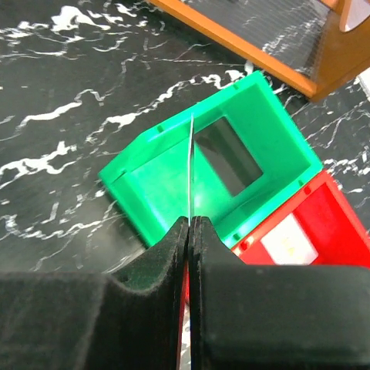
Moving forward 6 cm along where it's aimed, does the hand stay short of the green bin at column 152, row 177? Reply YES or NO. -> YES.
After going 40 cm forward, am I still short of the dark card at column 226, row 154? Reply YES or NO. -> NO.
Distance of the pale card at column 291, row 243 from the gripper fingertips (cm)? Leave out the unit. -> 24.6
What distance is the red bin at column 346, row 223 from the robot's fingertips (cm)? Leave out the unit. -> 22.4
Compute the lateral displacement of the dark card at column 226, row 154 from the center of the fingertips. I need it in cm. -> right 3.4
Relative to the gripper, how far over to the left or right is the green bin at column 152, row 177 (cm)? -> left 4.7
